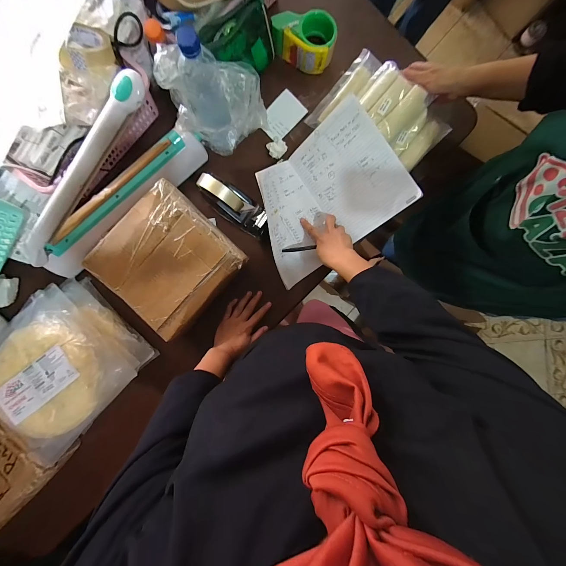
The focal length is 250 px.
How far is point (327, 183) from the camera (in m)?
0.463
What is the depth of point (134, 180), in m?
0.408
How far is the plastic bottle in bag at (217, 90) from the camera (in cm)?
45.7
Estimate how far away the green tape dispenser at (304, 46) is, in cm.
53.4
